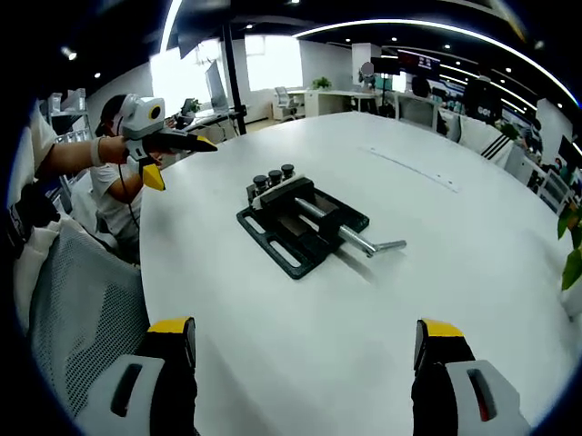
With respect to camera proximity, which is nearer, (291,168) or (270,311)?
(270,311)

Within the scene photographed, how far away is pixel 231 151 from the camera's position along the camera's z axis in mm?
547

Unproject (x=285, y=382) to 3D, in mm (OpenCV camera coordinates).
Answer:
(-13, 131, 128)

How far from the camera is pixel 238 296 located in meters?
0.194

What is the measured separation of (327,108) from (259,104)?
5.807 feet

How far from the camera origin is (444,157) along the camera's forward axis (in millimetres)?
469

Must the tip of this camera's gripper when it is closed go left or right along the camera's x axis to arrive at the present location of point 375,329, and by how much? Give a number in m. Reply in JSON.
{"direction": "right", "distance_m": 0.067}

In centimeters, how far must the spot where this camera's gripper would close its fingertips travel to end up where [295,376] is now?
6.5

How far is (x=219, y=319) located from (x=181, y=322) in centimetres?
10.3

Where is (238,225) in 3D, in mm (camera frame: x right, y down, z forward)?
(-93, -8, 278)

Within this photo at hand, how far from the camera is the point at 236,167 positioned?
0.441 meters

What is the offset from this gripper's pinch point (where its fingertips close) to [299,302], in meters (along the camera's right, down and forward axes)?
(-0.005, 0.011, 0.062)

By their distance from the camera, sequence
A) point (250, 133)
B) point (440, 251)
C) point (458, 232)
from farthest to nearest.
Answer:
point (250, 133) → point (458, 232) → point (440, 251)

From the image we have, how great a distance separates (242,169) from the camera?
0.426 metres

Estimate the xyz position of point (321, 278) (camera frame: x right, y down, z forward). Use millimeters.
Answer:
(22, 52, 207)

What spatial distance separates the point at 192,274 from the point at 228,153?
1.433ft

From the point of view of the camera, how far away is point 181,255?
9.48 inches

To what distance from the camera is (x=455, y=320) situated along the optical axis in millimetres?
145

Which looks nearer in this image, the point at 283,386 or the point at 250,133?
the point at 283,386

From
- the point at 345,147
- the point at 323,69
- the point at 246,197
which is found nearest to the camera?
the point at 246,197

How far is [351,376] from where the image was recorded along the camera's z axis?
0.128m

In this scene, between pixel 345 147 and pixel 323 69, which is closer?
pixel 345 147

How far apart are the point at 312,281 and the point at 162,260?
0.224m

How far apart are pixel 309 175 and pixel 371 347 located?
32.1 centimetres

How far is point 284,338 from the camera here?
16.0 centimetres

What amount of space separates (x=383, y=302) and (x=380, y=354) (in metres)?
0.057

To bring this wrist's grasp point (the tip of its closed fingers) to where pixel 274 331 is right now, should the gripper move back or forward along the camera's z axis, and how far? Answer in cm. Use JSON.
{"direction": "forward", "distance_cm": 4.0}
